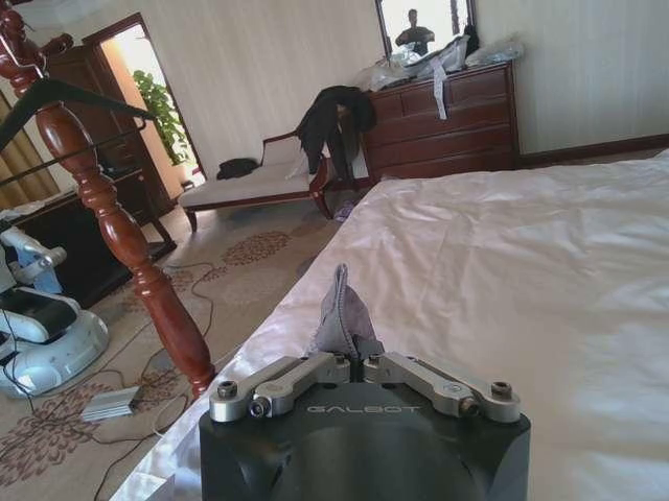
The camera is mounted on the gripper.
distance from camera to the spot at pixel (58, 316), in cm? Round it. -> 220 centimeters
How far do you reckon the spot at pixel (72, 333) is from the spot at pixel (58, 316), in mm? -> 147 millimeters
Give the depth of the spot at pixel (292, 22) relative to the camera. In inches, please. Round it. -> 140 inches
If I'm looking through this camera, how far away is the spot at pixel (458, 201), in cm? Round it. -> 147 centimeters
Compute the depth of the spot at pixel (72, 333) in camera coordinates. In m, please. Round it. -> 2.29 meters
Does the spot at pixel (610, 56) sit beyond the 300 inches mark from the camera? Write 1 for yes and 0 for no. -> 0
